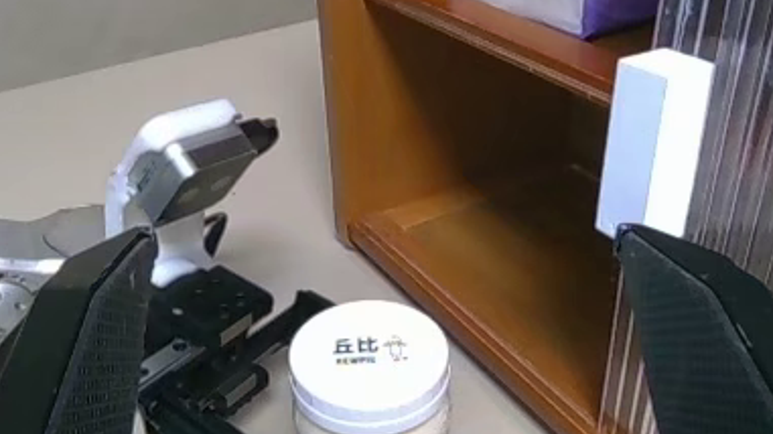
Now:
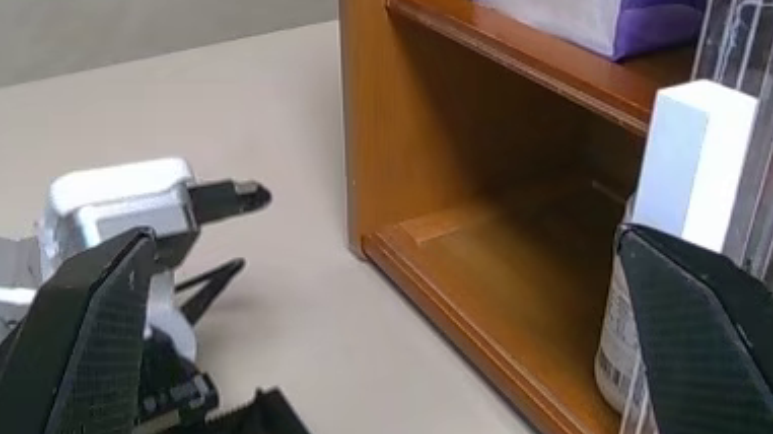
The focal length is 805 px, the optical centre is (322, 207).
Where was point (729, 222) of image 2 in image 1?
[693, 184]
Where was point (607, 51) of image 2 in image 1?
[576, 30]
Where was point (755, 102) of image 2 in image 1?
[712, 67]
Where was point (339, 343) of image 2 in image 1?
hidden
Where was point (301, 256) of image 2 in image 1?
[289, 247]
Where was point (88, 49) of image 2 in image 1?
[76, 57]
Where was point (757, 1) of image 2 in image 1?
out of view
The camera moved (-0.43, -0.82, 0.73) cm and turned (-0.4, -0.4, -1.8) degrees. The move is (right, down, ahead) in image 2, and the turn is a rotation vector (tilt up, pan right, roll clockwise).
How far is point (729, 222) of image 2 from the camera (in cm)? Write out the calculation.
In image 1: (693, 184)
Lens distortion: small
Without the rotation = (693, 184) rotated by (0.4, 0.4, 1.8) degrees = (701, 190)
Shift in y = 190 - 222 = -32 px
Pixels from centre = 190 - 207 = -17 px
Depth = (focal length * move down - pixels from centre * move ahead) / shift = (805 * (-0.82) - (-17) * 0.73) / (-32) = (-660.1 - (-12.41)) / (-32) = -647.69 / (-32) = 20.2 cm
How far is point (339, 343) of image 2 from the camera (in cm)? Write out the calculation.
In image 1: hidden, so can't triangulate
Depth by eye: about 37.5 cm
